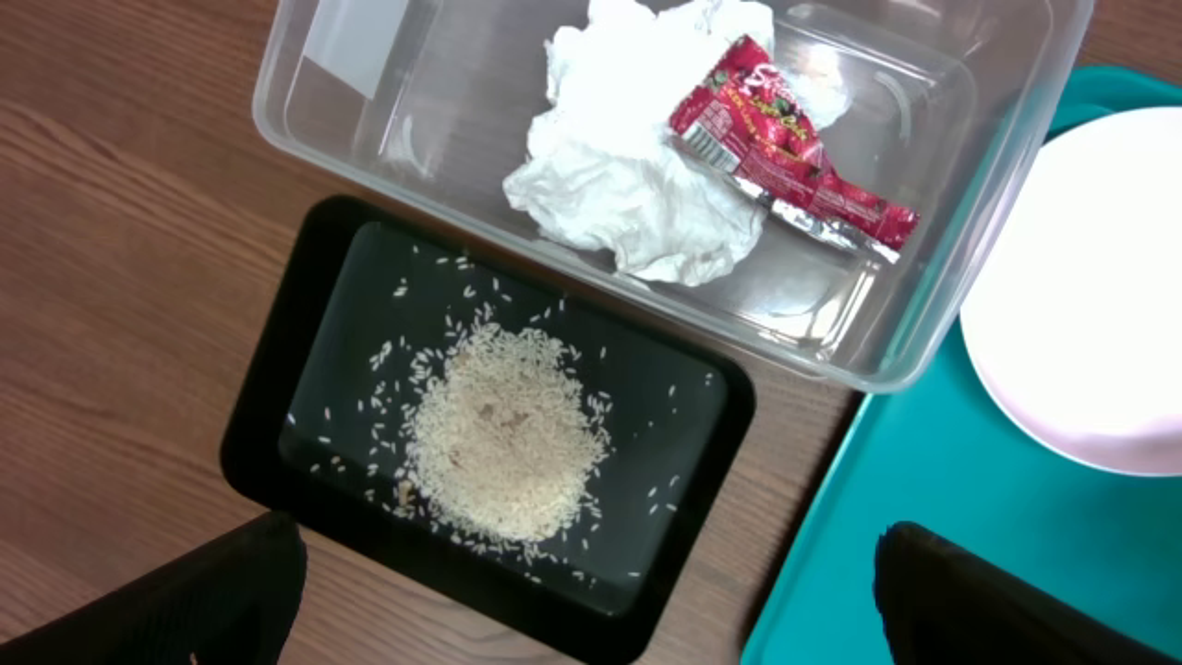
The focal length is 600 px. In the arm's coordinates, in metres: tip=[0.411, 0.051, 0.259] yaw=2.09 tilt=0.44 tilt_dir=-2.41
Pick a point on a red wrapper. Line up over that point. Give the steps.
Red wrapper: at (741, 122)
Spot straight below the gripper: (634, 381)
Error right in the picture ≈ 0.055 m
Error up in the picture ≈ 0.140 m
Picture right, in the arm's axes = (cos(yaw), sin(yaw)) = (cos(2.09), sin(2.09)) = (-0.496, 0.868)
Picture up, in the arm's axes = (-sin(yaw), cos(yaw)) = (-0.868, -0.496)
Move = error right * picture right + error up * picture up = 0.055 * (-0.496, 0.868) + 0.140 * (-0.868, -0.496) = (-0.149, -0.022) m
Target = tip + move = (0.411, 0.051) + (-0.149, -0.022) = (0.262, 0.029) m
Length of the move = sqrt((-0.149)^2 + (-0.022)^2) = 0.151 m
Lined up to begin with (within 0.02 m)? 0.151 >= 0.02, so no
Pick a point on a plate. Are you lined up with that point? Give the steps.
Plate: at (1073, 305)
Spot straight below the gripper: (634, 381)
Error right in the picture ≈ 0.239 m
Error up in the picture ≈ 0.048 m
Picture right, in the arm's axes = (cos(yaw), sin(yaw)) = (cos(2.09), sin(2.09)) = (-0.496, 0.868)
Picture up, in the arm's axes = (-sin(yaw), cos(yaw)) = (-0.868, -0.496)
Move = error right * picture right + error up * picture up = 0.239 * (-0.496, 0.868) + 0.048 * (-0.868, -0.496) = (-0.160, 0.184) m
Target = tip + move = (0.411, 0.051) + (-0.160, 0.184) = (0.251, 0.235) m
Length of the move = sqrt((-0.160)^2 + 0.184^2) = 0.244 m
Lined up (within 0.02 m)? 0.244 >= 0.02, so no
